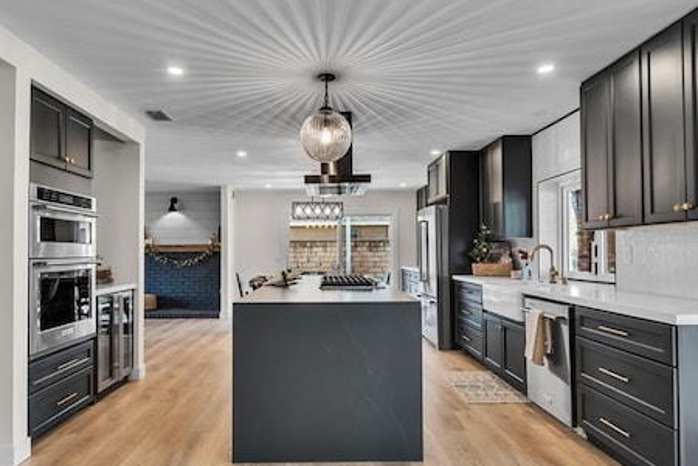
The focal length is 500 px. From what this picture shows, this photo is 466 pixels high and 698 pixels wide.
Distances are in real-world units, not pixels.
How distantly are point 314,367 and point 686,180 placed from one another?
230 cm

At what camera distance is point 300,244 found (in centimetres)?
986

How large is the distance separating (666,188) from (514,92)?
4.85 ft

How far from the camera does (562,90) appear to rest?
4.07m

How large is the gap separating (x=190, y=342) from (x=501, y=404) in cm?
437

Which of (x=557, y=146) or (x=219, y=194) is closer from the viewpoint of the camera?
(x=557, y=146)

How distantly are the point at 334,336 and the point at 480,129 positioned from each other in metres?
3.24

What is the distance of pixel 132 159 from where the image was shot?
15.8 ft

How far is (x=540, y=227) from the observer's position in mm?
5491

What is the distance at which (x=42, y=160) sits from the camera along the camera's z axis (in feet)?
10.4

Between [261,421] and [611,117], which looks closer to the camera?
[261,421]

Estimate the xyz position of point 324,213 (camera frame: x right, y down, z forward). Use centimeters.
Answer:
(-48, -37, 963)

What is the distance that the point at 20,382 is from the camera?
2811mm

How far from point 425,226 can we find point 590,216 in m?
2.94

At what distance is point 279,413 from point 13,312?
1647 millimetres

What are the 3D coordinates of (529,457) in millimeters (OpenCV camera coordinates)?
(1057, 1321, 2947)

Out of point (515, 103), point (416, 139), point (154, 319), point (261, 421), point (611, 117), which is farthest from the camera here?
point (154, 319)

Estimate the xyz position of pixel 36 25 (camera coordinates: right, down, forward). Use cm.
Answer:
(-175, -116, 272)

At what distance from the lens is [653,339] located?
2518mm

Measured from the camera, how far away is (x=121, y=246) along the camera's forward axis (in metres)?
4.76

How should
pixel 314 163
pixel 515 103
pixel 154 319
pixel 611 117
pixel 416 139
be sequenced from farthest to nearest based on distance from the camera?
pixel 154 319, pixel 314 163, pixel 416 139, pixel 515 103, pixel 611 117

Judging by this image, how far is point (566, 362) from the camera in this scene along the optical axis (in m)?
3.41

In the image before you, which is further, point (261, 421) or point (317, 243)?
point (317, 243)
